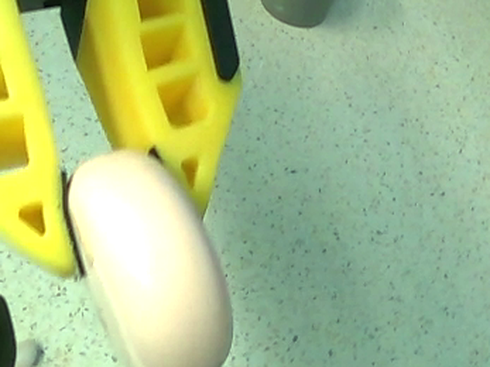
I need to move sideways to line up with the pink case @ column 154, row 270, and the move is 2.0 cm left.
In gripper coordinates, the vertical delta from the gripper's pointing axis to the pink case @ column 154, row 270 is 0.8 cm up.
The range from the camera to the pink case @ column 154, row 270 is 9.1 cm.
